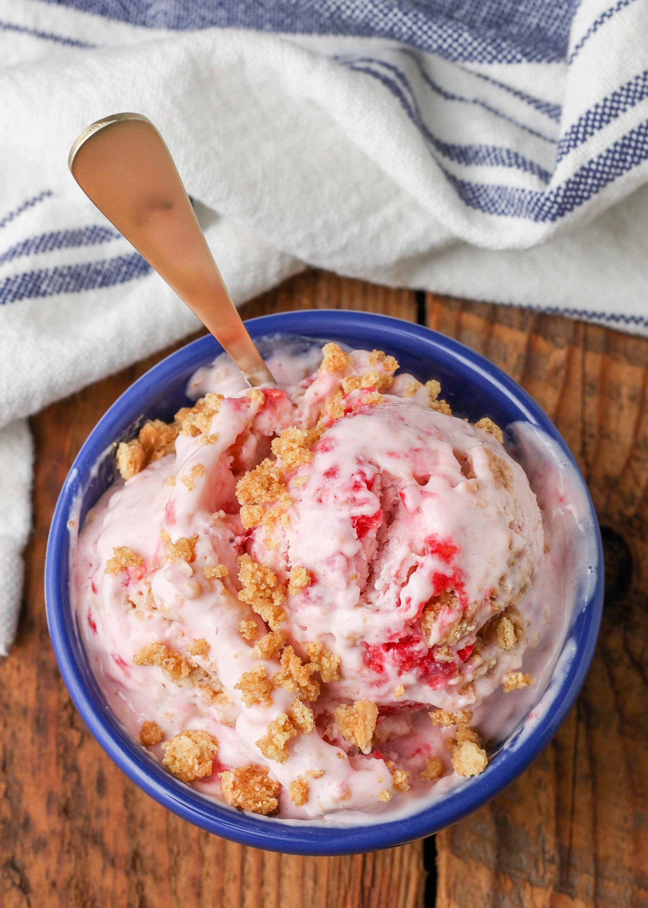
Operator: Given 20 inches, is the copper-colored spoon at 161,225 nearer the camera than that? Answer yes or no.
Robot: Yes.
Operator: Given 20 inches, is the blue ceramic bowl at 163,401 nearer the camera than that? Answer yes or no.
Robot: Yes.
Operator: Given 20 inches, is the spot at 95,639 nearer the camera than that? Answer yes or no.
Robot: Yes.
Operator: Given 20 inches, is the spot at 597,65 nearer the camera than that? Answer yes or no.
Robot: Yes.
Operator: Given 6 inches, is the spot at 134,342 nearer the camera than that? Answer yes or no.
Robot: No.
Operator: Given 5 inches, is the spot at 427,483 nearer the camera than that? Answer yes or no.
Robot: No.
